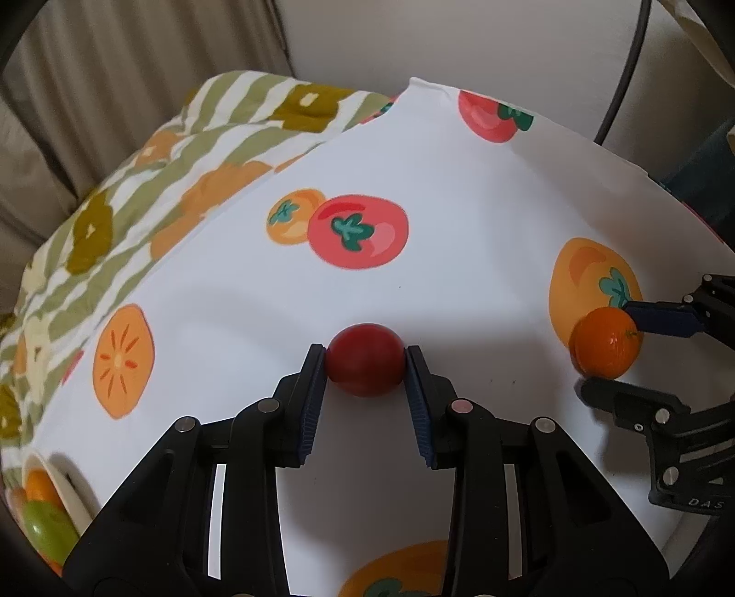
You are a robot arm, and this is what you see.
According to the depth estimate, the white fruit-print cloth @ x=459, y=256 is 15.2 centimeters from the camera.
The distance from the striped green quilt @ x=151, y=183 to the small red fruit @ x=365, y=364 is 67.2 centimeters.
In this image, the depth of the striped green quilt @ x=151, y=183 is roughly 48.2 centimeters.
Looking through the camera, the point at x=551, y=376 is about 11.2 centimeters away.
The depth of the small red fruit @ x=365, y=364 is 10.3 centimeters.
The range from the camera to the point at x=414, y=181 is 18.5 centimeters.
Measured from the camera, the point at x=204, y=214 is 45.2 centimeters away.
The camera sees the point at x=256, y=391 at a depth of 12.6 centimeters.
